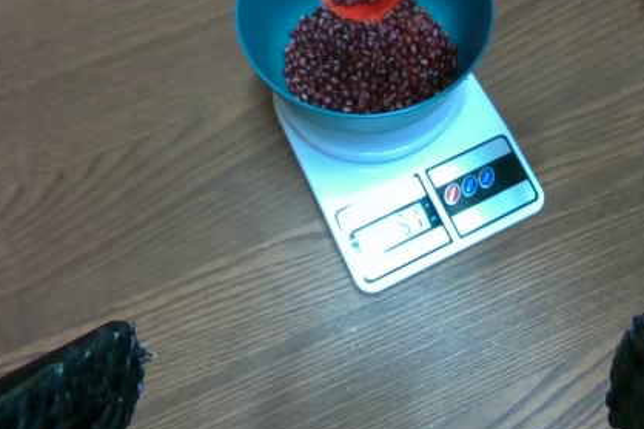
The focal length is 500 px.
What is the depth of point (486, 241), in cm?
37.1
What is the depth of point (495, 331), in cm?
34.8
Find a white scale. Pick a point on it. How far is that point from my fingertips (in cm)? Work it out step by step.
Where the fingertips would meet: pixel (380, 352), depth ≈ 9.5 cm
White scale: pixel (425, 187), depth ≈ 36.5 cm
Forward = object depth − fingertip depth = 36.5 − 9.5 = 27.0 cm
Right of the fingertips ≈ 3.0 cm
Down from the fingertips ≈ -2.4 cm
Distance = √(forward² + right² + down²) = √(27.0² + 3.0² + (-2.4)²) = 27.3 cm
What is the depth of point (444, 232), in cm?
35.7
